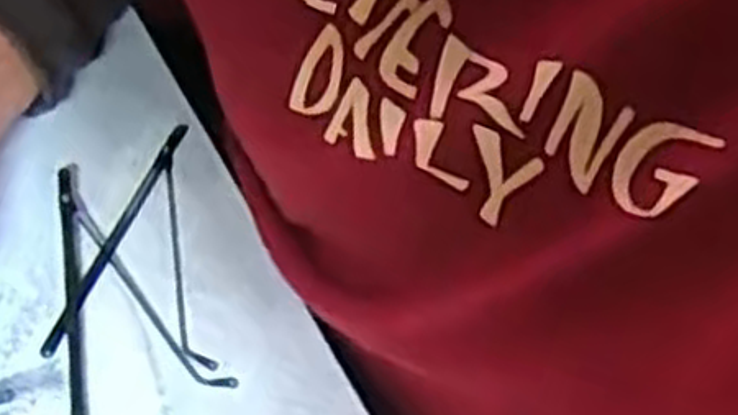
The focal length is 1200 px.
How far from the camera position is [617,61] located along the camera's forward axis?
235 mm

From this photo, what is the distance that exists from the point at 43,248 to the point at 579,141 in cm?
20.6

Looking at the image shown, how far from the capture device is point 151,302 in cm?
38.4

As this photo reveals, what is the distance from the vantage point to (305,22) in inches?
11.59

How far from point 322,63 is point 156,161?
0.473 feet

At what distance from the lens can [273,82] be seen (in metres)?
0.301

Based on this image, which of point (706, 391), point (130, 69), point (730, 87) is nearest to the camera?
point (730, 87)

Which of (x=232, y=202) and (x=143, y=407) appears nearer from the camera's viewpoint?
(x=143, y=407)

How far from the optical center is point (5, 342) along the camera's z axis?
37.0 cm

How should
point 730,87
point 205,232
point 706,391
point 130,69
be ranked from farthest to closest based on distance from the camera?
point 130,69, point 205,232, point 706,391, point 730,87

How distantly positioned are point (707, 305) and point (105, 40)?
0.897 ft

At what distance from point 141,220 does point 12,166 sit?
0.050m

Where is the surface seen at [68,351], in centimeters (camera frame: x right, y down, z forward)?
(-9.3, 4.4, 36.7)

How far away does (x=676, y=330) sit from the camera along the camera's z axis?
0.835 feet

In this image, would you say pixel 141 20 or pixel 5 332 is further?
pixel 141 20

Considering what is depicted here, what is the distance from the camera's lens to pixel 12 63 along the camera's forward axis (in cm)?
38.7

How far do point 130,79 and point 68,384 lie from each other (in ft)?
0.422

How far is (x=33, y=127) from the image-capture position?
16.44 inches

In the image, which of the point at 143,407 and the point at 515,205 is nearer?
the point at 515,205

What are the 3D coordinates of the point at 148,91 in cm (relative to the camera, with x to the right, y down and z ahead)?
(-8.1, -4.3, 43.8)

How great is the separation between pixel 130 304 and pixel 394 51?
0.155m

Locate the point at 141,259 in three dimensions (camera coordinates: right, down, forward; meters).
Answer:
(-0.075, 0.017, 0.392)

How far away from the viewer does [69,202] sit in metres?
0.398
